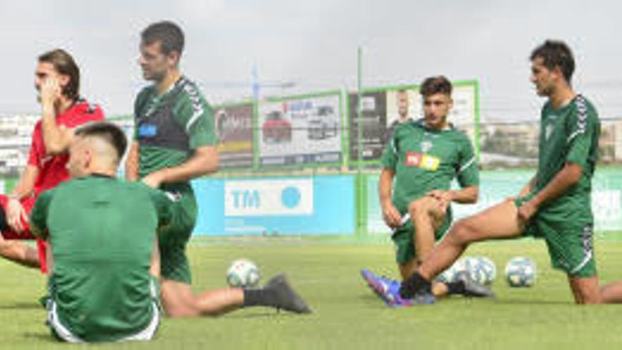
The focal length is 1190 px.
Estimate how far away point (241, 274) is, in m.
11.984
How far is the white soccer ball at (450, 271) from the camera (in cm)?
1074.2
